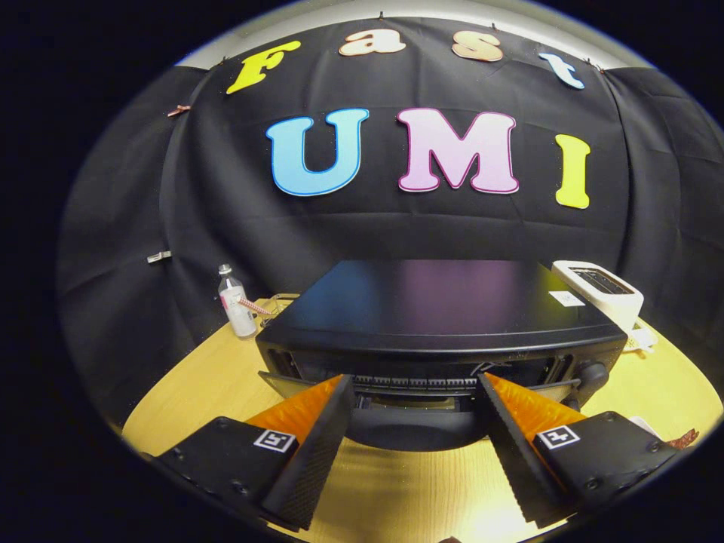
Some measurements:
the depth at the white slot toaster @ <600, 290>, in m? Roughly 0.25 m.
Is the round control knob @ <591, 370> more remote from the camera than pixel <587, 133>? No.
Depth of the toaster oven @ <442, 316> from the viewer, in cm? Roughly 19 cm.
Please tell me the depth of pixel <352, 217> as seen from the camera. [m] Roughly 0.68 m.
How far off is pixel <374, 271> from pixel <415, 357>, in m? Roughly 0.18 m.
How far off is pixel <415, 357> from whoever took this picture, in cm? Roughly 15 cm.
